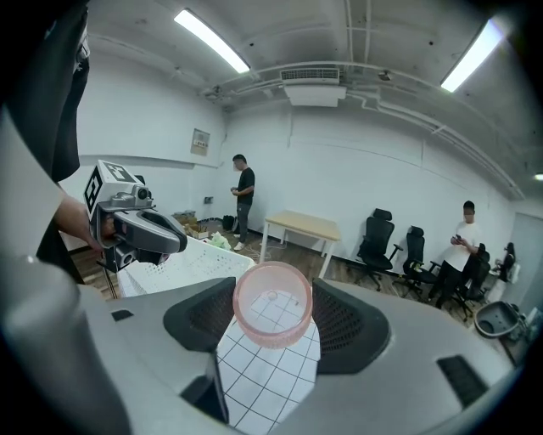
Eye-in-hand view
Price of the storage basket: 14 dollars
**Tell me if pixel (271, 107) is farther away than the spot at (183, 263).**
Yes.

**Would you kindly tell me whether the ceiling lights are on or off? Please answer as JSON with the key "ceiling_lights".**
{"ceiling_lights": "on"}

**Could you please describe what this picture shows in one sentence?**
A fisheye view of a white-walled room shows a gripper holding a pink round object over a white tiled surface, with a white basket, a wooden-topped table, black office chairs and people in the background.

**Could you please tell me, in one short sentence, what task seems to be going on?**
A hand-held gripper seems to be picking up or placing a pink round object.

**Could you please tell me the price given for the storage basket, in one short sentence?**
The storage basket is priced at 14 dollars.

